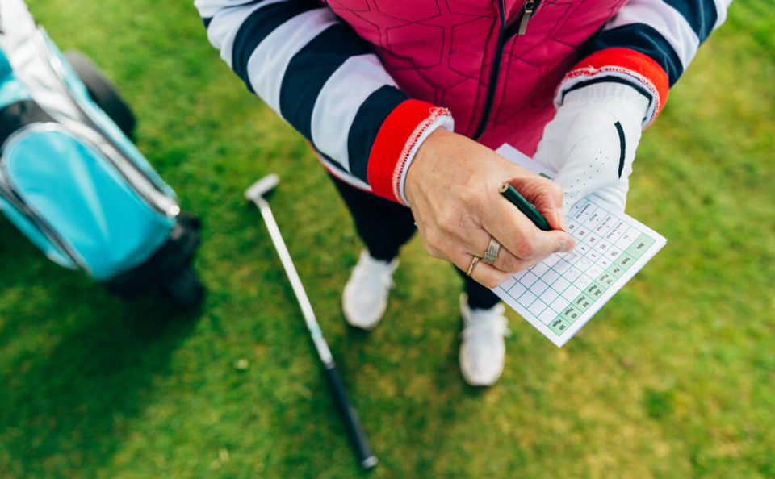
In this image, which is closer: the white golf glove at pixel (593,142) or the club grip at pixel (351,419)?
the white golf glove
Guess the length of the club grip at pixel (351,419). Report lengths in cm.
22.1cm
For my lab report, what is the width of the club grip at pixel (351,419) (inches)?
1.0in
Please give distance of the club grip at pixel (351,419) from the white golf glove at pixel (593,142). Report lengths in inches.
28.4in
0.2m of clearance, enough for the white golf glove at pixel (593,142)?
yes
